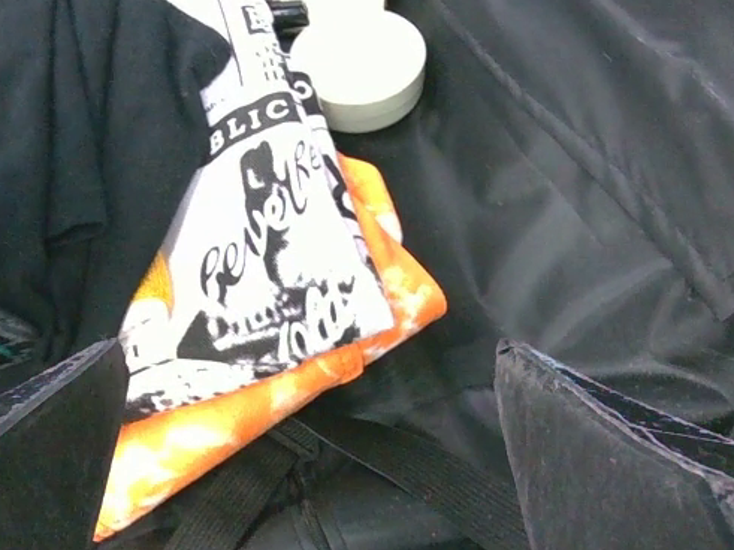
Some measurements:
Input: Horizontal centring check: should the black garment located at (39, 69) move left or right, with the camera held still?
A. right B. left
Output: A
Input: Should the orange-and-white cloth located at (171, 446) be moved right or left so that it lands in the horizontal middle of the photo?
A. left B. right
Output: B
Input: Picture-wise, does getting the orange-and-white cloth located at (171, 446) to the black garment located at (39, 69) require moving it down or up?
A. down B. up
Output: B
